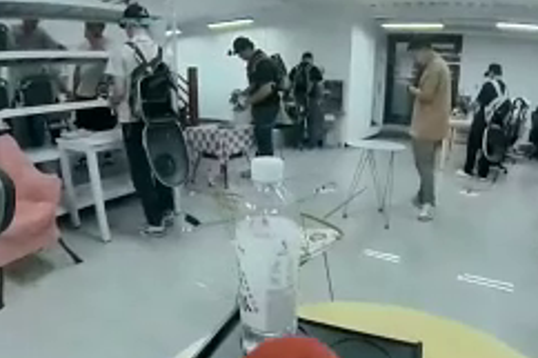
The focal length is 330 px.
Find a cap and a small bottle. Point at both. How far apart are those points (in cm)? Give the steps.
Cap: at (270, 172), depth: about 30.1 cm
Small bottle: at (270, 239), depth: about 30.4 cm
Offset across the image: about 6.1 cm
Depth offset = 30.4 - 30.1 = 0.3 cm
Total distance = sqrt(offset across the image^2 + depth offset^2) = sqrt(6.1^2 + 0.3^2) = 6.1 cm
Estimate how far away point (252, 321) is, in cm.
33.5
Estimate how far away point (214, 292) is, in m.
1.821
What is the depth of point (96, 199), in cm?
225.3
